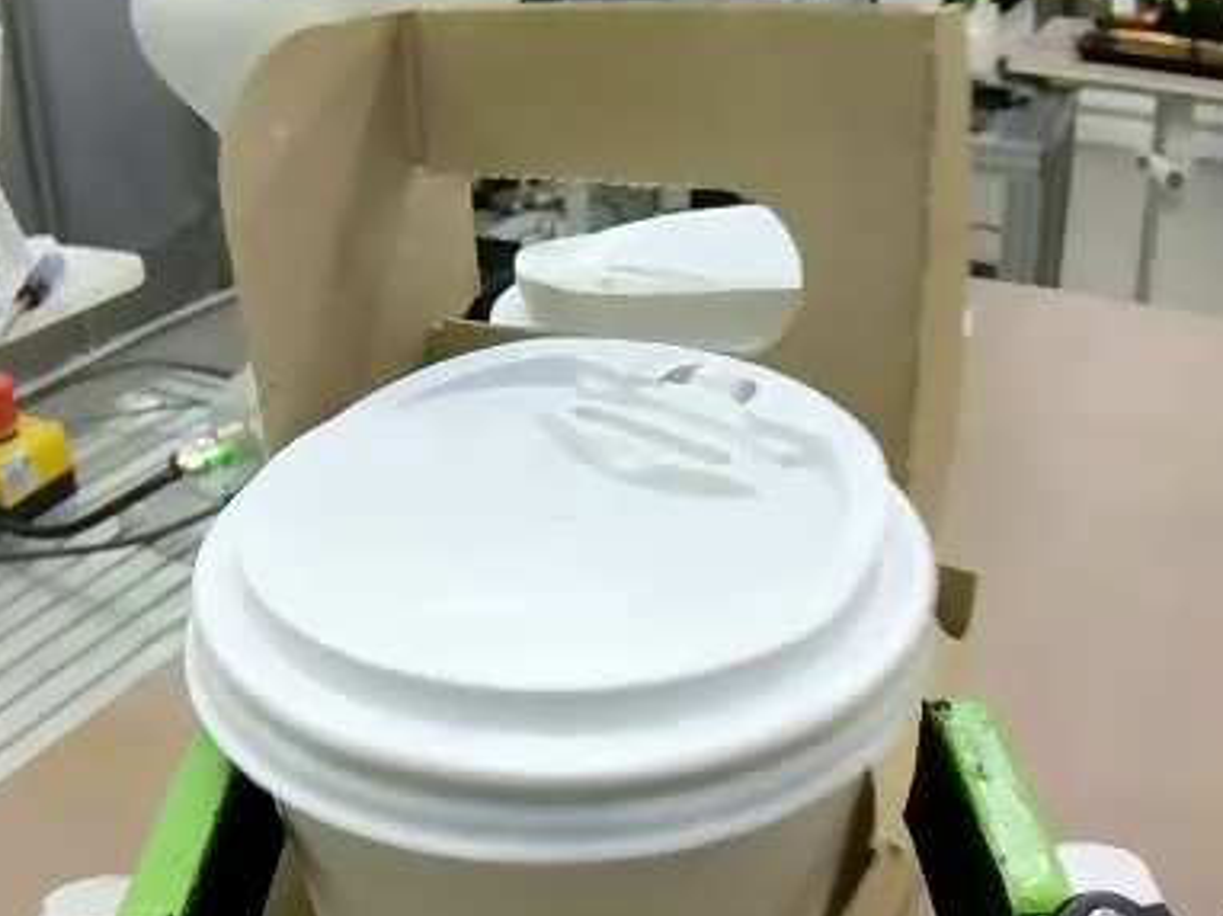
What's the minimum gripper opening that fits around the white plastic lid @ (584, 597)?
2.7 inches
